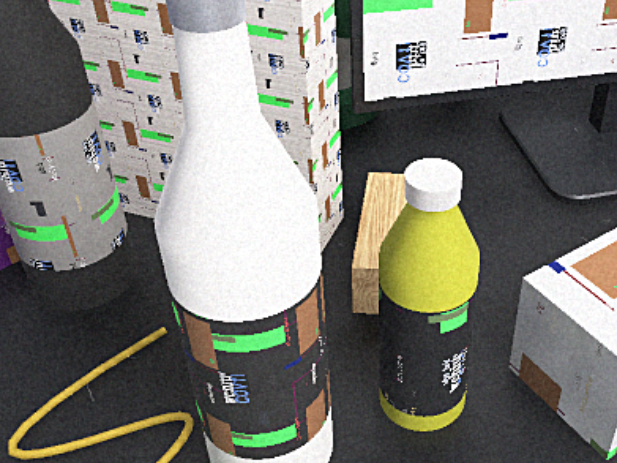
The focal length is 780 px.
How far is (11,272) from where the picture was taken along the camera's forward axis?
2.102 feet

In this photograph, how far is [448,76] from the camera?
65.1 cm

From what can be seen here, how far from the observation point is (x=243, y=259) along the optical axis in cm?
35.1

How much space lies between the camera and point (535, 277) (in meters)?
0.473

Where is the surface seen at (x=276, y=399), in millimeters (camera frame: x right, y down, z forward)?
(-15, 87, 413)

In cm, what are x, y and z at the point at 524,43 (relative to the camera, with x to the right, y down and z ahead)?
(18.3, -15.9, 64.2)

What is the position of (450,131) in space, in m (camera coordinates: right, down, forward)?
(0.141, -0.099, 0.763)

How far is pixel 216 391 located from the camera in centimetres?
41.3

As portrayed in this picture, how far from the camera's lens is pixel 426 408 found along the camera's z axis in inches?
18.93

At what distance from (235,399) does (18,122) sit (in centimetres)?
22.3

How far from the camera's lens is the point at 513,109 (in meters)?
0.770

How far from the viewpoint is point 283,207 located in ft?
1.159

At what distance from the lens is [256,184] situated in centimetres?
34.4
